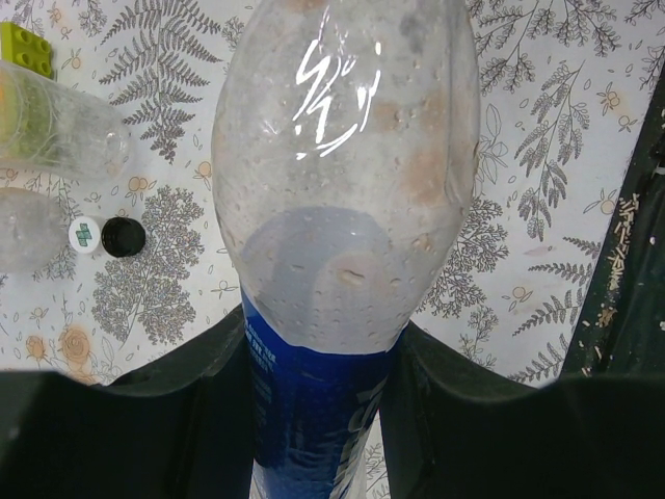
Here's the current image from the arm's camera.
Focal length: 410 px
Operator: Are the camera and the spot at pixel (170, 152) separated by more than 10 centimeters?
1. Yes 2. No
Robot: 1
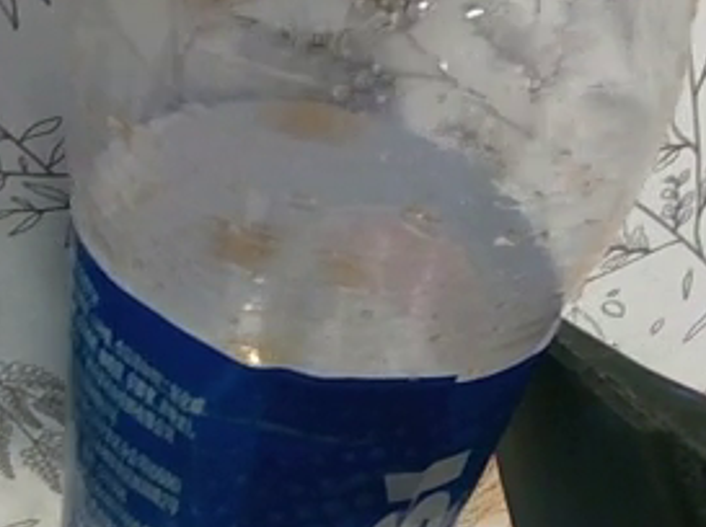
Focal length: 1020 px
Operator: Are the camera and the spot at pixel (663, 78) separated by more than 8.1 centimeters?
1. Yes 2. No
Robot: 1
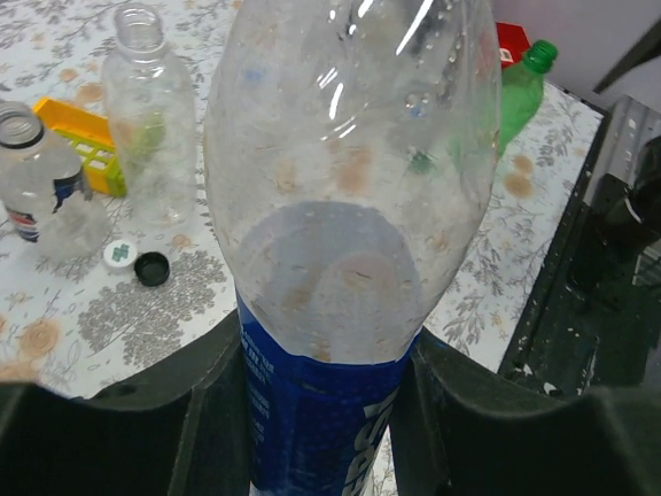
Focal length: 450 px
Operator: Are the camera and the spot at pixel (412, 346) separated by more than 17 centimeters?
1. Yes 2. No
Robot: 2
